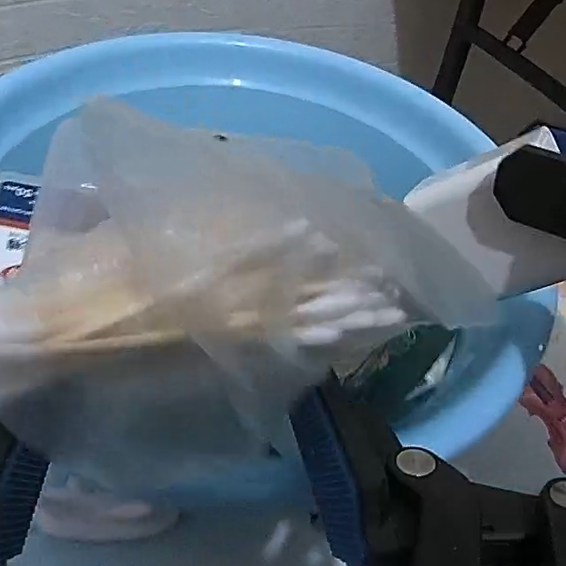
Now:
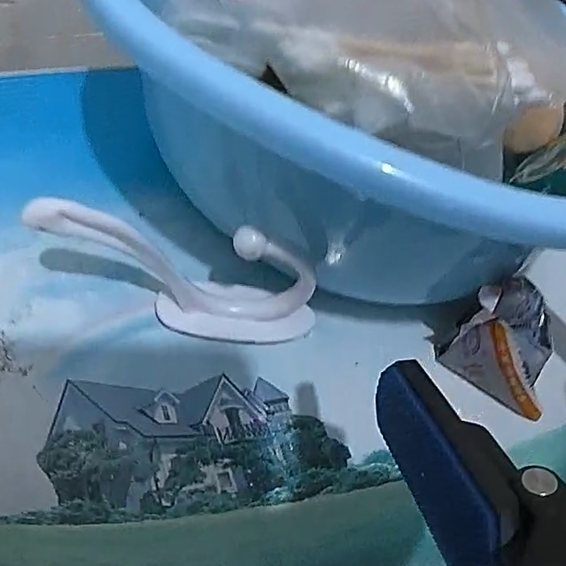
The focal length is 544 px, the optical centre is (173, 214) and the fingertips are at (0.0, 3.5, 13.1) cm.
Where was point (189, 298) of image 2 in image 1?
[60, 508]
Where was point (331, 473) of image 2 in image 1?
out of view
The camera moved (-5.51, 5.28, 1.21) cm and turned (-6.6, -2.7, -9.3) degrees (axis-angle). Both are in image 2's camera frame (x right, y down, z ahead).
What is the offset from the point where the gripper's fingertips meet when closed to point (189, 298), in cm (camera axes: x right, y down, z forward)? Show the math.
Same point in image 1: (60, 508)
Lens distortion: too large to triangulate
Depth by eye ~ 18.4 cm
Right of the camera = (x - centre x) * depth / focal length = (189 - 173) * 18.4 / 544 = 0.5 cm
Down from the camera = (y - centre y) * depth / focal length = (298 - 214) * 18.4 / 544 = 2.8 cm
Offset = (right, down, depth) - fingertips = (0.5, 2.8, 18.4) - (0.0, 3.5, 13.1) = (0.5, -0.7, 5.3) cm
Between the fingers? no
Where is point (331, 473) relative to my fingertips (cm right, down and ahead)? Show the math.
Same point in image 1: out of view, so can't triangulate
Depth by eye ~ 15.2 cm
Right of the camera ~ 5.0 cm
Down from the camera ~ 8.1 cm
Offset = (right, down, depth) - fingertips = (5.0, 8.1, 15.2) - (0.0, 3.5, 13.1) = (5.0, 4.6, 2.1) cm
Between the fingers? no
